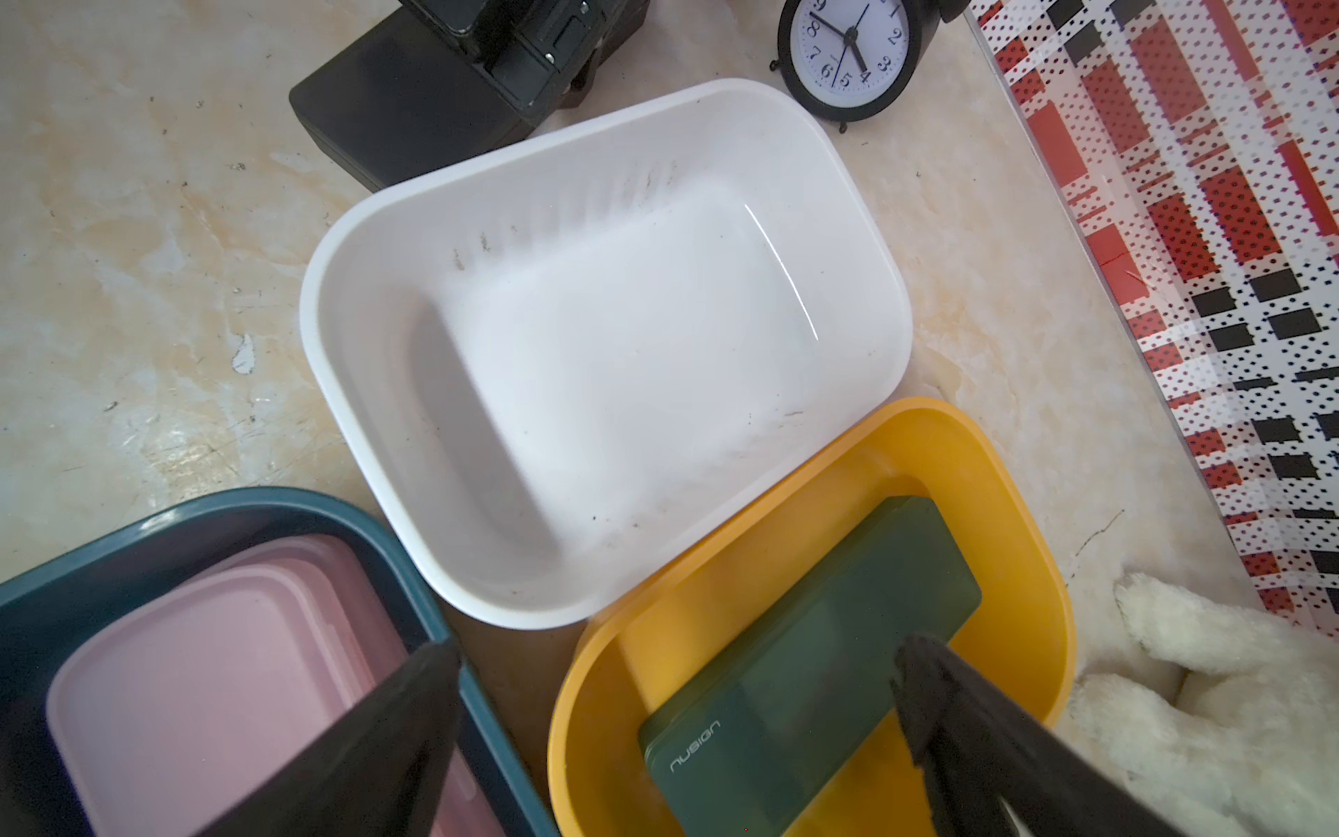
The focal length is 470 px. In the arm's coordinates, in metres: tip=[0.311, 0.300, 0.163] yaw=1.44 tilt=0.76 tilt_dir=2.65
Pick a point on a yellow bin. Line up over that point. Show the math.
Yellow bin: pixel (723, 580)
Spot straight below the gripper: (605, 615)
Gap right in the image ≈ 0.074 m
Gap up in the image ≈ 0.005 m
Image right, in the arm's axes = (cos(yaw), sin(yaw)) = (cos(1.44), sin(1.44)) = (0.130, 0.991)
Image up, in the arm's axes = (-sin(yaw), cos(yaw)) = (-0.991, 0.130)
Move = gap right × image right + gap up × image up = 0.074 × (0.130, 0.991) + 0.005 × (-0.991, 0.130) = (0.005, 0.074) m
Goal = tip + move = (0.311, 0.300) + (0.005, 0.074) = (0.316, 0.374) m
Distance to move = √(0.005² + 0.074²) = 0.074 m
Lined up before moving (within 0.02 m)? 0.074 ≥ 0.02, so no
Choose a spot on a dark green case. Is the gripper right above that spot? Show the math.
Dark green case: pixel (810, 667)
Spot straight below the gripper: (605, 615)
Gap right in the image ≈ 0.111 m
Gap up in the image ≈ -0.033 m
Image right, in the arm's axes = (cos(yaw), sin(yaw)) = (cos(1.44), sin(1.44)) = (0.130, 0.991)
Image up, in the arm's axes = (-sin(yaw), cos(yaw)) = (-0.991, 0.130)
Move = gap right × image right + gap up × image up = 0.111 × (0.130, 0.991) + (-0.033) × (-0.991, 0.130) = (0.047, 0.106) m
Goal = tip + move = (0.311, 0.300) + (0.047, 0.106) = (0.358, 0.406) m
Distance to move = √(0.047² + 0.106²) = 0.116 m
Lined up (within 0.02 m)? 0.116 ≥ 0.02, so no
